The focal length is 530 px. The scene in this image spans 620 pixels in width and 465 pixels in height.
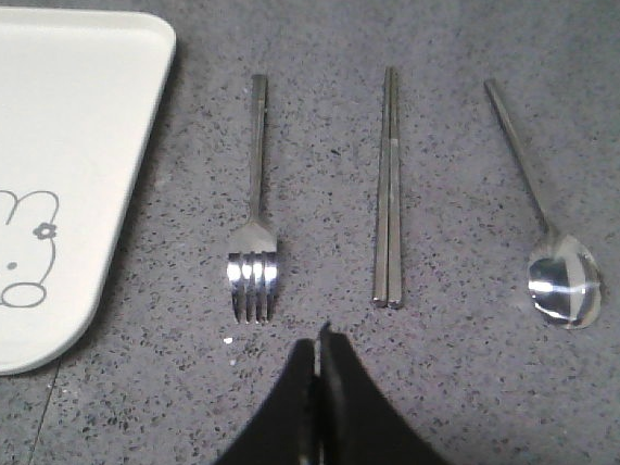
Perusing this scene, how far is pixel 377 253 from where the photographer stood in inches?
10.81

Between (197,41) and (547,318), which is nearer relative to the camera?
(547,318)

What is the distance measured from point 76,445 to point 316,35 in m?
0.30

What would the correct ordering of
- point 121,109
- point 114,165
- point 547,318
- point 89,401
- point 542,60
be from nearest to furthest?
1. point 89,401
2. point 547,318
3. point 114,165
4. point 121,109
5. point 542,60

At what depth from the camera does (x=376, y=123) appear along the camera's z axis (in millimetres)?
335

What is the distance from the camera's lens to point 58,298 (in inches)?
10.05

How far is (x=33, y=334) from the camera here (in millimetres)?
244

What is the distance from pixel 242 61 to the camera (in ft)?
1.21

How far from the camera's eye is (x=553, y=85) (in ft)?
1.18

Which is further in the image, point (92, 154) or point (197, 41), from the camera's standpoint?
point (197, 41)

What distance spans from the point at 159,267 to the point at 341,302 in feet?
0.31

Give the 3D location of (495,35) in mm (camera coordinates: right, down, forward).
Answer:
(135, -144, 392)

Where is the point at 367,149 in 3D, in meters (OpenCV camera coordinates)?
(0.035, -0.050, 0.321)

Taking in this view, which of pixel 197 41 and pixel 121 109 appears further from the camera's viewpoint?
pixel 197 41

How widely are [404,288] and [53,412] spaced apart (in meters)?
0.17

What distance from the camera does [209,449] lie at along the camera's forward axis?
22.0cm

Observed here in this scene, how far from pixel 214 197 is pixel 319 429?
22.1 centimetres

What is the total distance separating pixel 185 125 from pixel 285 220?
9.6 cm

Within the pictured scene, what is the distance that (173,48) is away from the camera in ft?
1.16

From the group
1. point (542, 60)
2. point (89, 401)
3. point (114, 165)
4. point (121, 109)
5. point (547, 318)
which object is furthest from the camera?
point (542, 60)

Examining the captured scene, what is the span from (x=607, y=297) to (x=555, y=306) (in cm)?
2.9

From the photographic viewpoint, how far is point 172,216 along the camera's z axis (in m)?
0.29

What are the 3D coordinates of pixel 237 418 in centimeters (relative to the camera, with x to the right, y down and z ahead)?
(-3.1, 7.9, 22.7)
